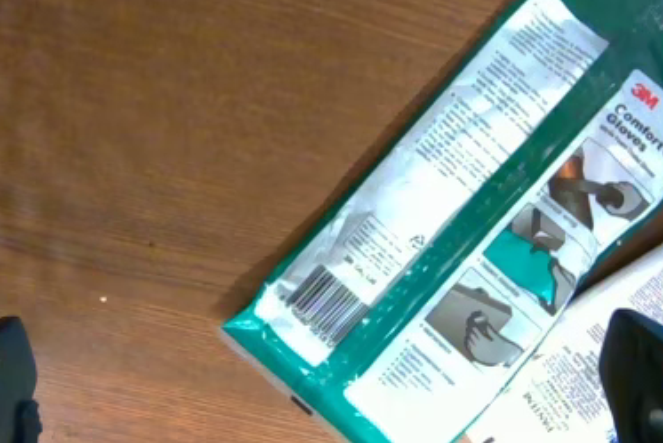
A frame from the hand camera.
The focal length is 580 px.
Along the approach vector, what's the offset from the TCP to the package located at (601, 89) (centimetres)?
22.9 centimetres
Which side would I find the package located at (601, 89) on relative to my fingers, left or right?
right
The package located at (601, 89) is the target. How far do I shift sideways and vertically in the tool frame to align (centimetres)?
right 15.5 centimetres, down 4.3 centimetres
